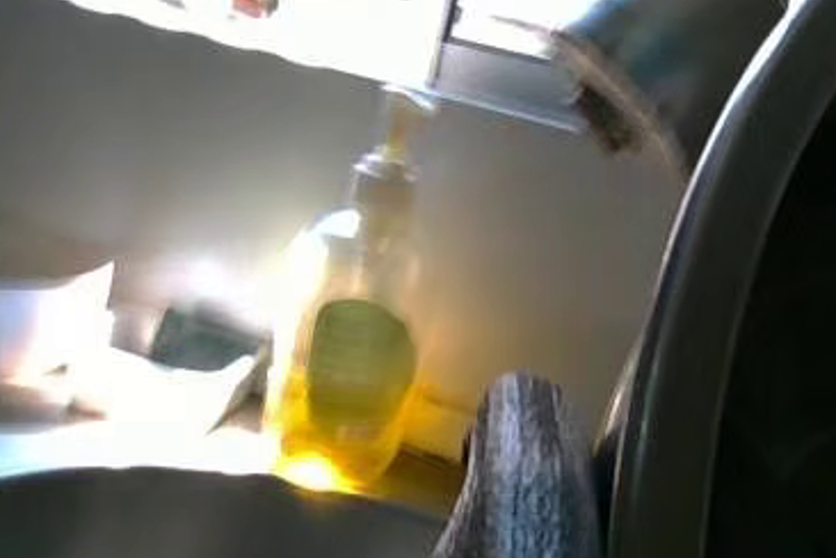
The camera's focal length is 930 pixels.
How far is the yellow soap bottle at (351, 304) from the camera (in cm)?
44.7
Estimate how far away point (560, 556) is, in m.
0.07
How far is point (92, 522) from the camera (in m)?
0.41
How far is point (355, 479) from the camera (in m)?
0.46
